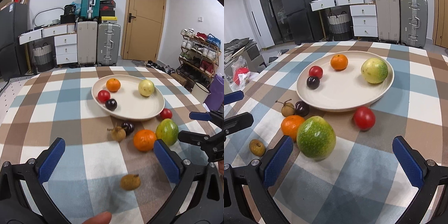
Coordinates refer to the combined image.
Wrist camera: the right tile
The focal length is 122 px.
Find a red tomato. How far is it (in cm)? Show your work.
Pixel: (364, 117)
Edge pixels: (355, 110), (372, 126)
Size in the image = sqrt((372 - 355)^2 + (126 - 110)^2) = 23 px
Real size: about 3.4 cm
Depth = focal length * real size / size in the image = 122 * 3.4 / 23 = 18.0 cm
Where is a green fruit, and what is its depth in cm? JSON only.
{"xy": [316, 137], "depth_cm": 13.3}
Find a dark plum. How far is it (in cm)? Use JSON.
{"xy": [302, 108], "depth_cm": 21.4}
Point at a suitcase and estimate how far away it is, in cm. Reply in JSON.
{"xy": [413, 19], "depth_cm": 107.4}
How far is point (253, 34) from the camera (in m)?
2.422
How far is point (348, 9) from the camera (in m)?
1.565
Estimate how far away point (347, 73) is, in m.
0.290
